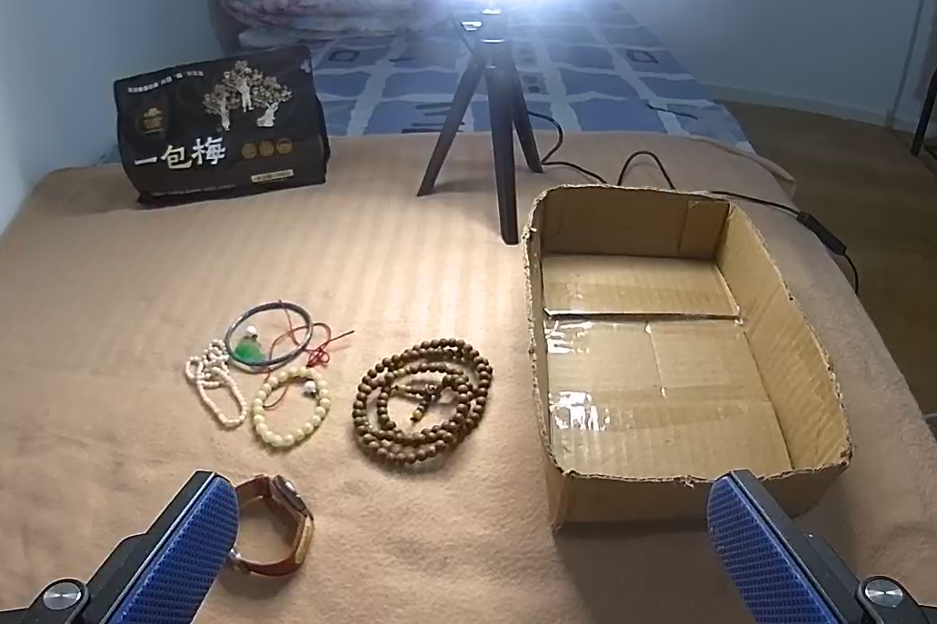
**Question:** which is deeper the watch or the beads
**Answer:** The beads

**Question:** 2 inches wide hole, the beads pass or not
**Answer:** No

